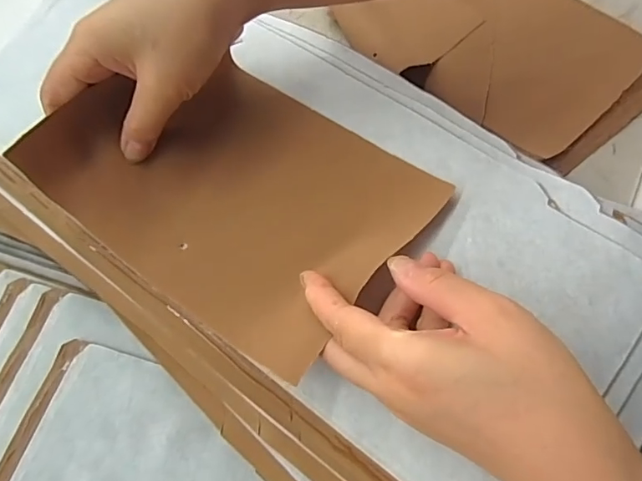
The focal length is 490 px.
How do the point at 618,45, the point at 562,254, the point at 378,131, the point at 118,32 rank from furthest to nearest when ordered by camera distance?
1. the point at 618,45
2. the point at 378,131
3. the point at 562,254
4. the point at 118,32

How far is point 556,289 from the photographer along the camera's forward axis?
0.251 meters

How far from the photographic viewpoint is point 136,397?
28.3 centimetres

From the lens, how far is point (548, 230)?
266 mm

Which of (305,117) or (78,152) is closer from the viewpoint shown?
(78,152)

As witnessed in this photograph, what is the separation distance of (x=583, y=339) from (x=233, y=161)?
20.8 cm

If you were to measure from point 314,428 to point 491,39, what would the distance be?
0.307 m

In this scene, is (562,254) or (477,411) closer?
(477,411)

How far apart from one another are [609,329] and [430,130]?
14.4 centimetres

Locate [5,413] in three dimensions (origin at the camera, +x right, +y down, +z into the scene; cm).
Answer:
(-17.7, 9.7, 27.9)

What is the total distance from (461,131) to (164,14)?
17.7 cm

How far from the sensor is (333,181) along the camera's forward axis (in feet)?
0.925

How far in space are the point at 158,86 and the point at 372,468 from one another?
0.211 m

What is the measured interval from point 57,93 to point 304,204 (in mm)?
138

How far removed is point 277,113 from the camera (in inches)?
11.98

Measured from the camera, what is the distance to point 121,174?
277mm

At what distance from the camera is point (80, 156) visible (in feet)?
0.870

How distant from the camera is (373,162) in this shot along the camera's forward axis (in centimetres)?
28.6

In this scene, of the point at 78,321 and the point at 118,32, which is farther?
the point at 78,321

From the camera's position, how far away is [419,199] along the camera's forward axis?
26.9 centimetres

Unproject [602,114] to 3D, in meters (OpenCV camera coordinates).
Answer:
(0.191, -0.085, 0.334)

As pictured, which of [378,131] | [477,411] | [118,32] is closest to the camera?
[477,411]

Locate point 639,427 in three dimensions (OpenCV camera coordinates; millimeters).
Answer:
(152, 89, 236)
